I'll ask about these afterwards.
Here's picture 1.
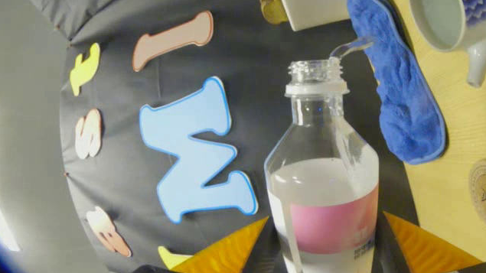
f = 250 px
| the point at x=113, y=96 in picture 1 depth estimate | 0.74 m |
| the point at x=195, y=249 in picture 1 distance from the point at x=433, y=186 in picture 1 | 0.60 m |
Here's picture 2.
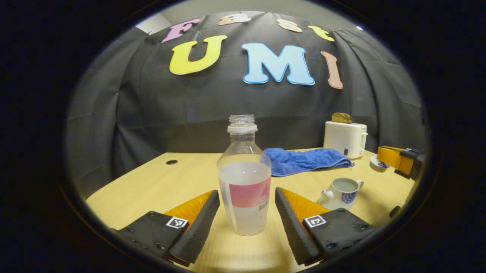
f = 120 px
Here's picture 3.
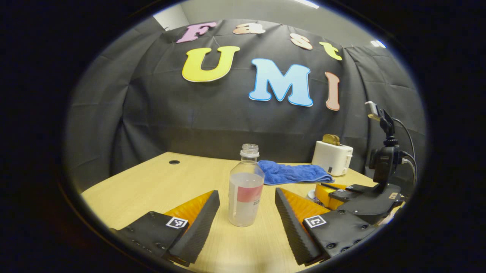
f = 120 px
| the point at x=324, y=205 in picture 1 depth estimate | 0.09 m |
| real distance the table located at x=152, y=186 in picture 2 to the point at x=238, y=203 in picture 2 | 0.31 m |
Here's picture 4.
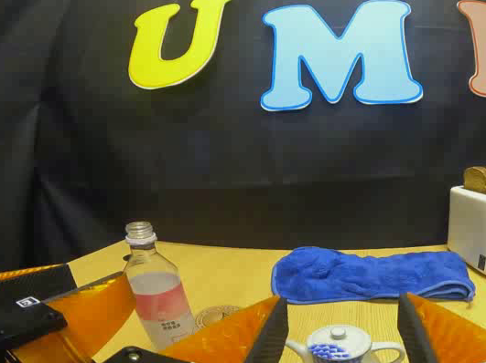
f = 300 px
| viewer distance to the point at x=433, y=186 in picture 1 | 0.30 m |
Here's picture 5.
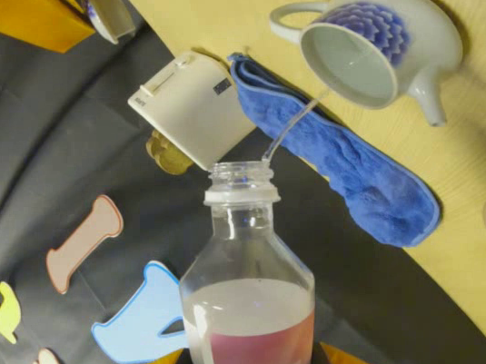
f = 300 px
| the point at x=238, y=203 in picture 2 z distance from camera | 0.11 m |
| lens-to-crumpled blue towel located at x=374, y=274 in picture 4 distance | 0.45 m |
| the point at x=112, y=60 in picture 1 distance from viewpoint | 0.75 m |
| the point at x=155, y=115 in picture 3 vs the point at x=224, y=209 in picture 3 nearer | The point at x=224, y=209 in picture 3 |
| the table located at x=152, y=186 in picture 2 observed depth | 0.25 m |
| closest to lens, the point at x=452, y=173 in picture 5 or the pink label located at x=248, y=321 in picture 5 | The pink label located at x=248, y=321 in picture 5 |
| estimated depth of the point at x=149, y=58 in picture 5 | 0.64 m |
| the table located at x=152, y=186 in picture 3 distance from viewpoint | 0.28 m |
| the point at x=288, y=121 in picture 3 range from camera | 0.56 m |
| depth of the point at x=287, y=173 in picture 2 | 0.32 m |
